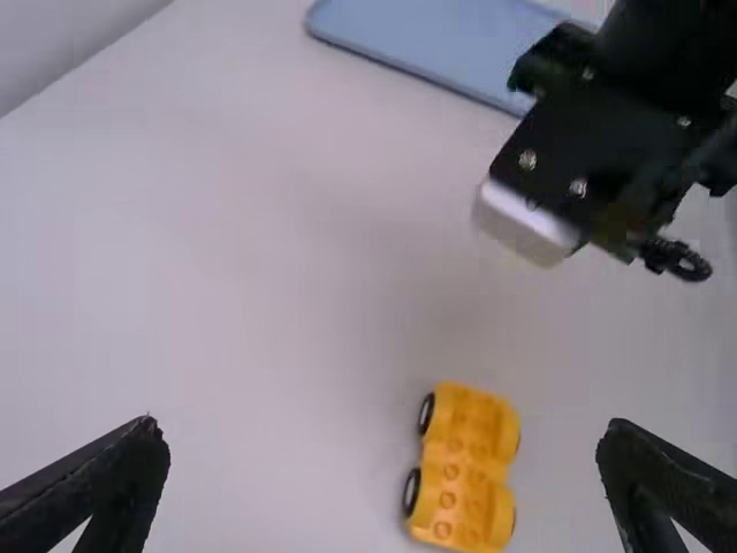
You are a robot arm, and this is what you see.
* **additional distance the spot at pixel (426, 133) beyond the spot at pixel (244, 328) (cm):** 14.7
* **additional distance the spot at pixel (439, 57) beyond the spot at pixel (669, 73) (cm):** 36.8
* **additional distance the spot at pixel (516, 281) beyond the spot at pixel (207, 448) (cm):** 10.7
